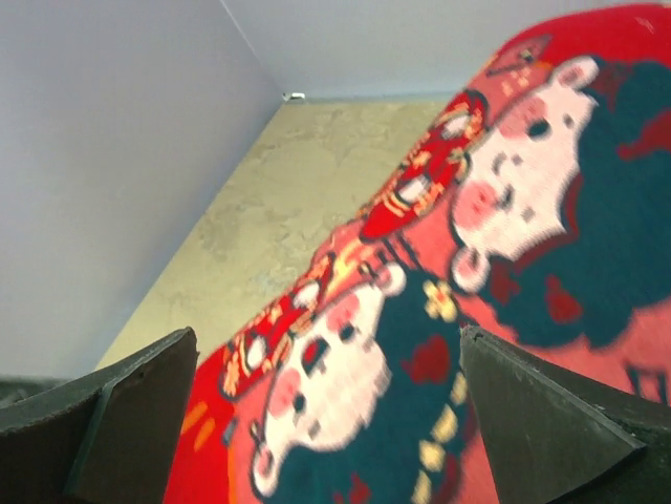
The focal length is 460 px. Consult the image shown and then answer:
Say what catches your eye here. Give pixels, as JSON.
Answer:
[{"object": "pillowcase", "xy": [553, 210]}]

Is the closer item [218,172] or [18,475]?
[18,475]

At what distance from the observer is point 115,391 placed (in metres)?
0.09

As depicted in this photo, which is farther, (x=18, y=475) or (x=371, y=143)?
(x=371, y=143)

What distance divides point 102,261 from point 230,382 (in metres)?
0.46

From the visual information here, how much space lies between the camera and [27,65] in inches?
22.68

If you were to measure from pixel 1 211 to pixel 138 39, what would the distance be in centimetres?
31.3

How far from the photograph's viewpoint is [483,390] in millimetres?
125

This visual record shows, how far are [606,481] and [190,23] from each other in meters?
0.82

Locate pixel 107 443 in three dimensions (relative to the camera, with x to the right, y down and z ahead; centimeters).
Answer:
(-4.4, 3.7, 8.7)

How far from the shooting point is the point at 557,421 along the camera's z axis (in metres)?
0.08

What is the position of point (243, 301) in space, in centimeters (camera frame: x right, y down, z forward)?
(-12.4, 6.7, 61.4)

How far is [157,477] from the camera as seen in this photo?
4.39 inches

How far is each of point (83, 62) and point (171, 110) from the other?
0.14 metres

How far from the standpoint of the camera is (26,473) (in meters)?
0.07

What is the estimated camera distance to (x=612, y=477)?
6.7 cm

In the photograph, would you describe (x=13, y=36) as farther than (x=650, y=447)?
Yes

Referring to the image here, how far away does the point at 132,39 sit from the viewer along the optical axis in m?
0.67
